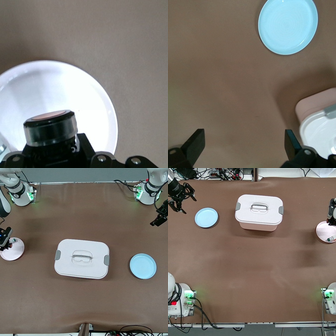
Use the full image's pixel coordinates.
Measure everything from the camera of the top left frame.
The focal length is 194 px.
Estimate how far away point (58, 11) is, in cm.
25.2
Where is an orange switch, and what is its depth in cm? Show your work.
Location: (51, 137)
Edges: (24, 134), (76, 122)
Apparent size = √((76 - 24)² + (134 - 122)²) = 53 px
Actual size ≈ 3.3 cm
Depth = focal length · actual size / apparent size = 194 · 3.3 / 53 = 12.1 cm
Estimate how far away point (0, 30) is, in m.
0.246
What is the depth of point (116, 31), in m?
0.261
